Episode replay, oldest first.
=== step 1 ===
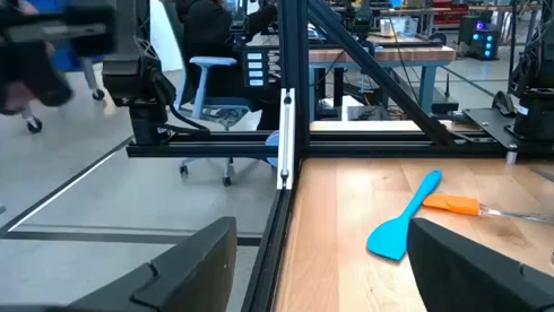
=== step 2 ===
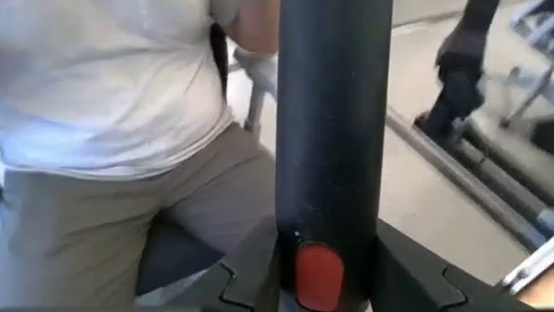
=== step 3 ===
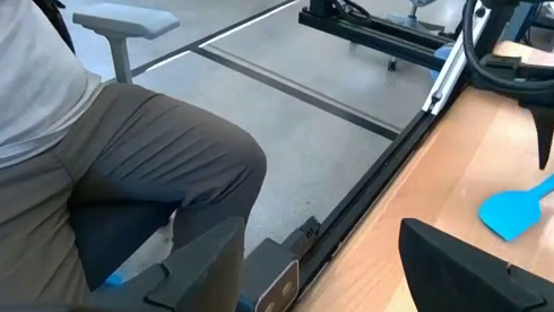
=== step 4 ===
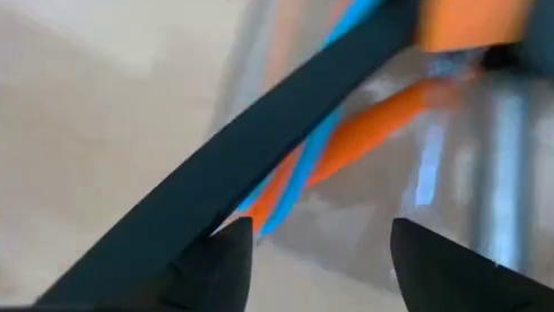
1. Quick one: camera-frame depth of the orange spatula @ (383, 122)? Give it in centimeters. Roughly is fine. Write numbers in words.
Sixteen centimetres
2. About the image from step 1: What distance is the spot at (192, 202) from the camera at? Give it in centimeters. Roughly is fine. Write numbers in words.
Two hundred seventeen centimetres
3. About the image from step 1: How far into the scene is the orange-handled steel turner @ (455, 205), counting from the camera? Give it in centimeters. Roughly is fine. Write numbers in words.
Forty centimetres
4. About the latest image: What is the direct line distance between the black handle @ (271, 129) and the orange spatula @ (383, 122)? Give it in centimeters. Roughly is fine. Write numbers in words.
Eight centimetres
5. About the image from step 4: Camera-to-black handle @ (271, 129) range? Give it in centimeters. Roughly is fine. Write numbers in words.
Nine centimetres
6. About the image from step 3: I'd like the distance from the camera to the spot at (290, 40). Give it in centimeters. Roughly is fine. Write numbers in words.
Two hundred forty-six centimetres
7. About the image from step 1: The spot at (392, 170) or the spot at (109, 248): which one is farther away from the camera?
The spot at (109, 248)
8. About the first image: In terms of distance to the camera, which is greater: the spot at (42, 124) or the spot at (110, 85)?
The spot at (42, 124)
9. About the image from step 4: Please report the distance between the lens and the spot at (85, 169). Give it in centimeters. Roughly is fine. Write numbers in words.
Twenty centimetres
